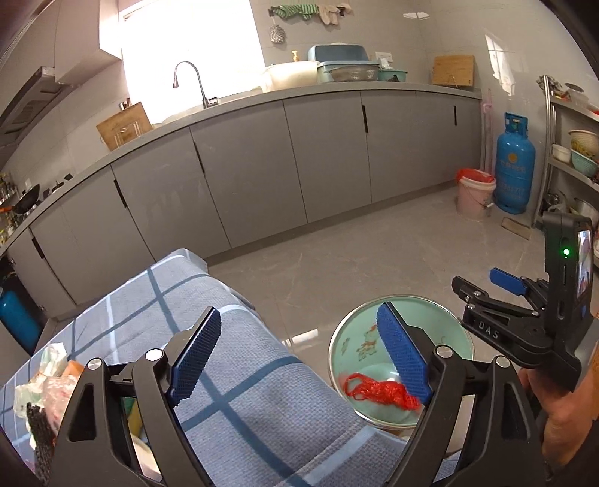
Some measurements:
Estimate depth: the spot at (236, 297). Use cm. The camera is 31.3 cm from the spot at (236, 297).
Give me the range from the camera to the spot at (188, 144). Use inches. 33.8 in, roughly.
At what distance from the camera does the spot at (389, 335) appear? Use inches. About 3.8 in from the camera.
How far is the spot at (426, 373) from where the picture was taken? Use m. I'd say 0.063 m.
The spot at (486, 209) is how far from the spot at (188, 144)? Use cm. They're about 163.2 cm apart.
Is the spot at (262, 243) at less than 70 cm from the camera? No
